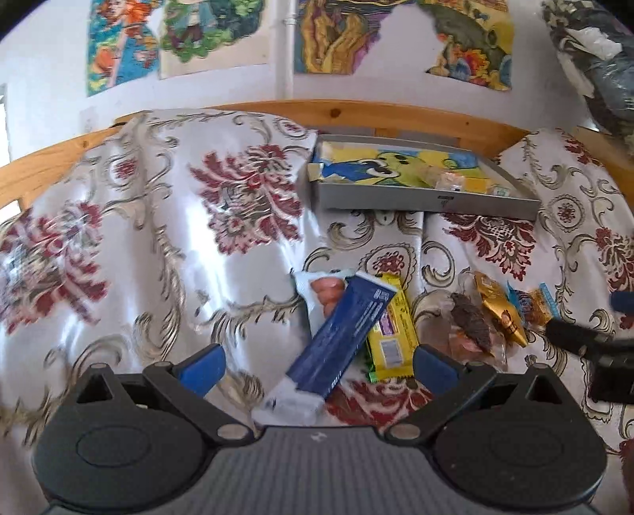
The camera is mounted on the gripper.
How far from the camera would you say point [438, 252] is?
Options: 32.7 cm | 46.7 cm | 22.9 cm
32.7 cm
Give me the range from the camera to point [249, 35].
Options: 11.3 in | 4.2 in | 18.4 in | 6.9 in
18.4 in
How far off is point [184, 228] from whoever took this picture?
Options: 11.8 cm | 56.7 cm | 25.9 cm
25.9 cm
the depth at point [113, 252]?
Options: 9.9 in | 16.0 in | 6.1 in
9.9 in
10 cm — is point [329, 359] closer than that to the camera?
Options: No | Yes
No
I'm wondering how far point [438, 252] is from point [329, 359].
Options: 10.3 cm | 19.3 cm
19.3 cm
